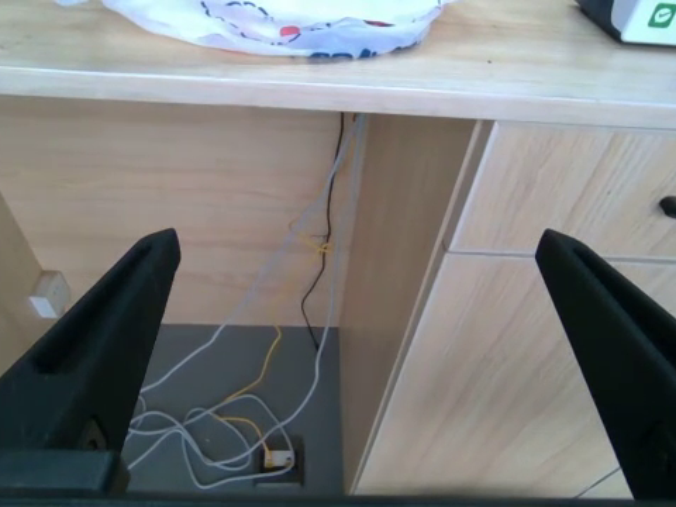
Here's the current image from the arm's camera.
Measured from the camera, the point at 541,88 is 31.8cm away.
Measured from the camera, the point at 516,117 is 32.6cm away.
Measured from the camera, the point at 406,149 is 53.5cm away.
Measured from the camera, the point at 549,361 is 53.6cm away.
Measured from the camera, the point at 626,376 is 9.4cm away.
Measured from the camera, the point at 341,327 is 113.3cm away.
